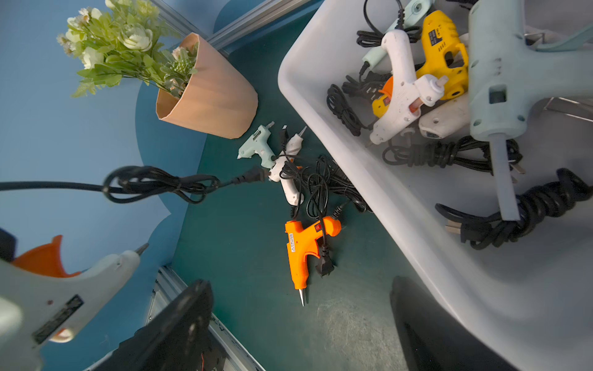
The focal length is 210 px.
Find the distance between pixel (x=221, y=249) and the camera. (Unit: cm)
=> Looks like 52 centimetres.
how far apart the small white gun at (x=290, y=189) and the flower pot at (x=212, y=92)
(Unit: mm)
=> ~254 millimetres
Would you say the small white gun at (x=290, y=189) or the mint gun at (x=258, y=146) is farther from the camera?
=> It would be the mint gun.
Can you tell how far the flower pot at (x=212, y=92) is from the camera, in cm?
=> 44 centimetres from the camera.
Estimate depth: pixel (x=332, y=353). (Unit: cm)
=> About 30 centimetres from the camera.
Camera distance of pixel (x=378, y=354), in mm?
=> 267 millimetres, roughly.
